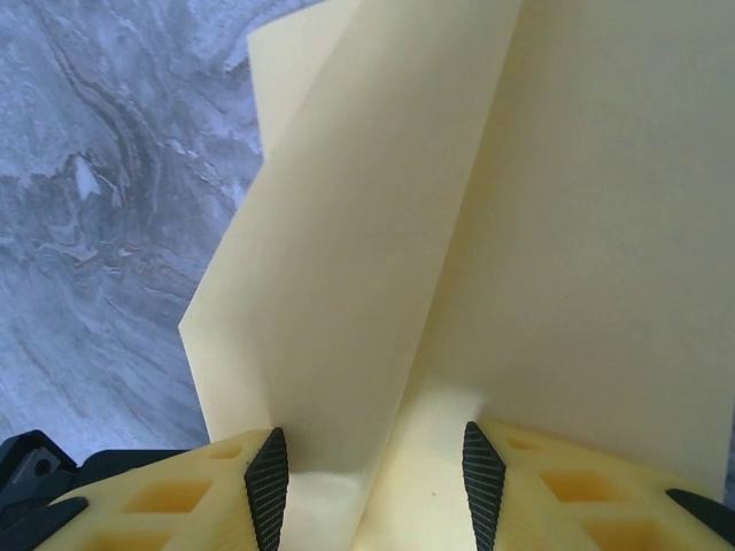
Query: Guess how far the spot at (657, 292) is from the lens. Answer in a sentence.
Result: The distance between the lens and the spot at (657, 292) is 6.8 centimeters.
Query: Identify whichever of the paper seen at (379, 230) and the spot at (548, 214) lies farther from the camera. Answer in a sentence.
Result: Of the paper seen at (379, 230) and the spot at (548, 214), the one farther from the camera is the paper seen at (379, 230).
Query: Tell which is farther away: the spot at (392, 141) or the spot at (5, 413). Answer in a sentence.
Result: From the camera's viewpoint, the farther of the spot at (392, 141) and the spot at (5, 413) is the spot at (5, 413).
Query: Can you tell how far the spot at (371, 454) is from the camera? Answer in a sentence.
Result: The z-distance from the camera to the spot at (371, 454) is 11.4 centimeters.
